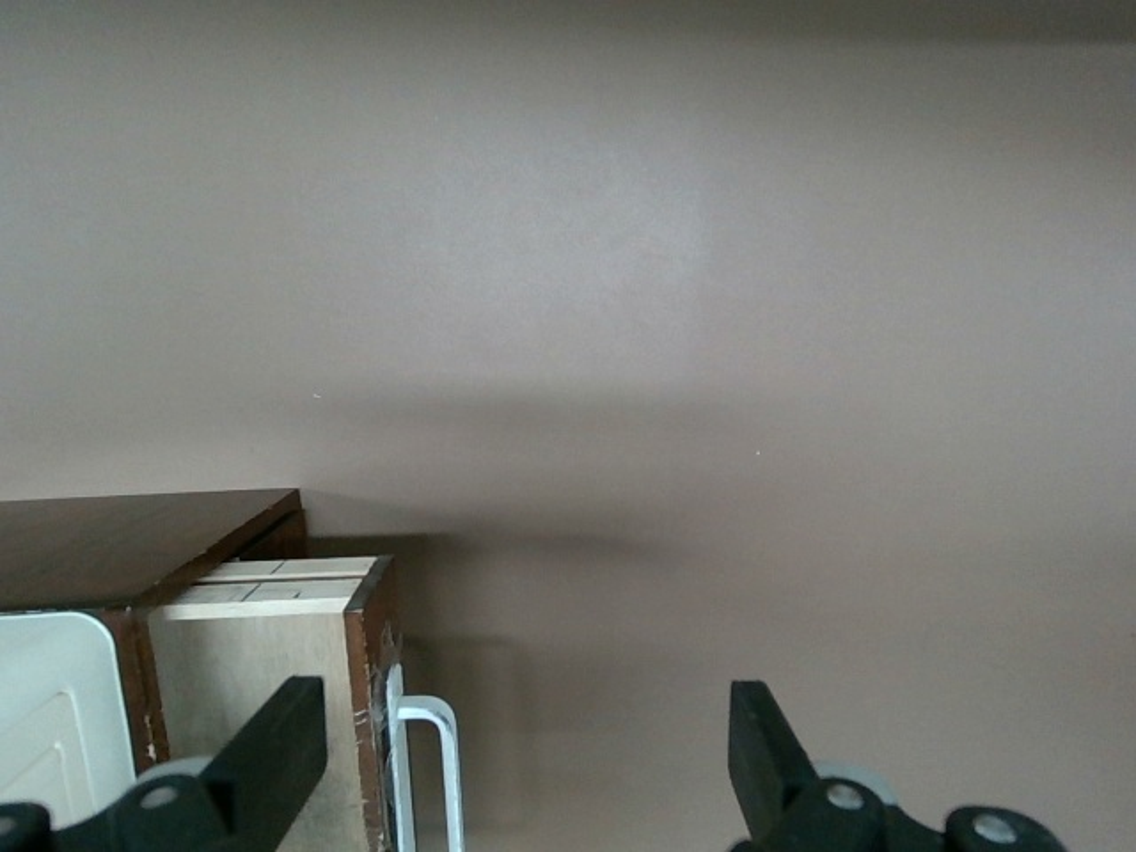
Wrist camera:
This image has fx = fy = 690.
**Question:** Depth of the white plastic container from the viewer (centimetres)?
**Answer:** It's about 28.9cm away.

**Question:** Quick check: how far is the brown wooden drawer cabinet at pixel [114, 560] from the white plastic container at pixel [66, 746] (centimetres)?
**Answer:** That's roughly 11.8cm.

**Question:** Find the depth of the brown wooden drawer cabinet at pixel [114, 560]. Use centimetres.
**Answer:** It's about 38.0cm away.

